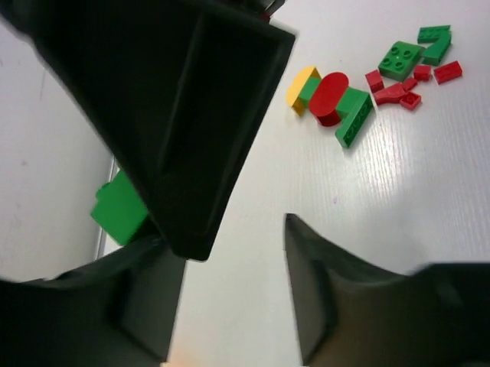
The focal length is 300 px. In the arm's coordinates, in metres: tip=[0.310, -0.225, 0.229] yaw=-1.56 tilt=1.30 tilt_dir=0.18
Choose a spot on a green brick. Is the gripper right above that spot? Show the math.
Green brick: at (399, 63)
Spot straight below the gripper: (349, 265)
Error right in the picture ≈ 0.093 m
Error up in the picture ≈ 0.224 m
Picture right, in the arm's axes = (cos(yaw), sin(yaw)) = (cos(-1.56), sin(-1.56)) = (0.011, -1.000)
Picture up, in the arm's axes = (-sin(yaw), cos(yaw)) = (1.000, 0.011)
Move = error right × picture right + error up × picture up = 0.093 × (0.011, -1.000) + 0.224 × (1.000, 0.011) = (0.225, -0.091) m
New position = tip + move = (0.310, -0.225) + (0.225, -0.091) = (0.535, -0.316) m
Distance to move = √(0.225² + (-0.091)²) = 0.243 m
Lined up (within 0.02 m)? 0.243 ≥ 0.02, so no
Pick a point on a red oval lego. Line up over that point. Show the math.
Red oval lego: at (332, 87)
Spot straight below the gripper: (349, 265)
Error right in the picture ≈ 0.016 m, ignoring height (the point only appears left of the landing spot because of the viewpoint)
Error up in the picture ≈ 0.211 m
Picture right, in the arm's axes = (cos(yaw), sin(yaw)) = (cos(-1.56), sin(-1.56)) = (0.011, -1.000)
Picture up, in the arm's axes = (-sin(yaw), cos(yaw)) = (1.000, 0.011)
Move = error right × picture right + error up × picture up = 0.016 × (0.011, -1.000) + 0.211 × (1.000, 0.011) = (0.211, -0.014) m
New position = tip + move = (0.310, -0.225) + (0.211, -0.014) = (0.521, -0.239) m
Distance to move = √(0.211² + (-0.014)²) = 0.211 m
Lined up to begin with (within 0.02 m)? 0.211 ≥ 0.02, so no
